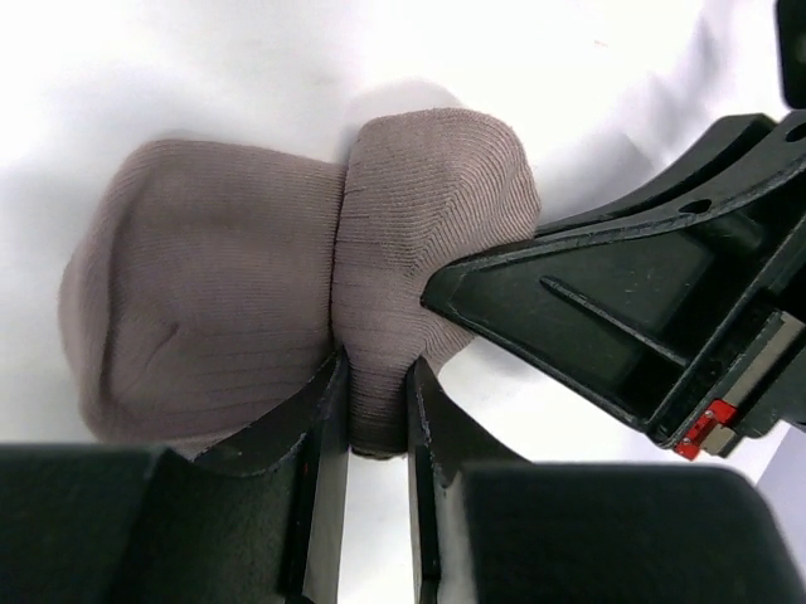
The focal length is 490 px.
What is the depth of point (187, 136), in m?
0.115
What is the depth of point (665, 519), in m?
0.031
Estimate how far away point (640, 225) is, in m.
0.136
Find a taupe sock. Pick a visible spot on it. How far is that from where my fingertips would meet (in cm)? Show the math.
Where the fingertips would meet: pixel (381, 363), depth ≈ 14.9 cm
Taupe sock: pixel (194, 301), depth ≈ 12.9 cm
Forward = object depth − fingertip depth = 12.9 − 14.9 = -2.0 cm
Right of the fingertips ≈ -4.8 cm
Down from the fingertips ≈ -1.9 cm
Total distance = √(forward² + right² + down²) = √((-2.0)² + (-4.8)² + (-1.9)²) = 5.5 cm
